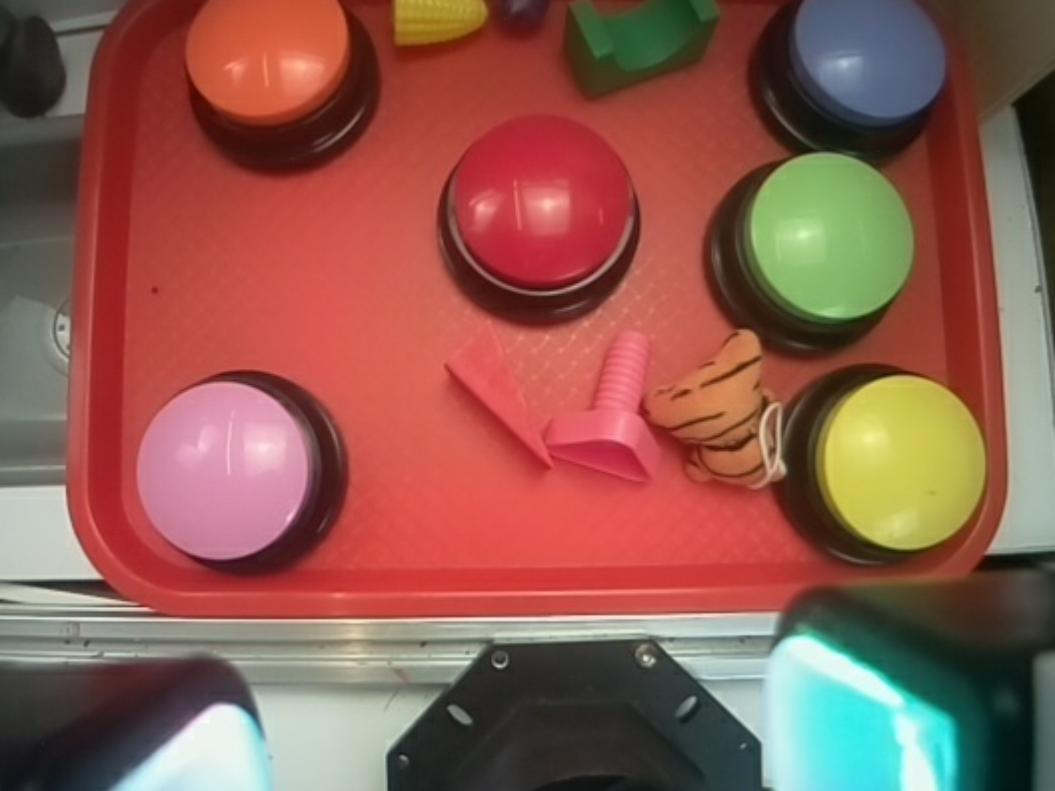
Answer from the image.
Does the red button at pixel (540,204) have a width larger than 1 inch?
yep
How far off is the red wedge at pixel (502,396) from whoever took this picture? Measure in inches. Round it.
10 inches
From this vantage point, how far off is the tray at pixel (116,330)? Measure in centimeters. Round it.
28 centimeters
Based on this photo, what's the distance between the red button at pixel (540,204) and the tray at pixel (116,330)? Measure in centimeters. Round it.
19 centimeters
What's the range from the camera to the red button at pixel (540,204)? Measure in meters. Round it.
0.26 meters
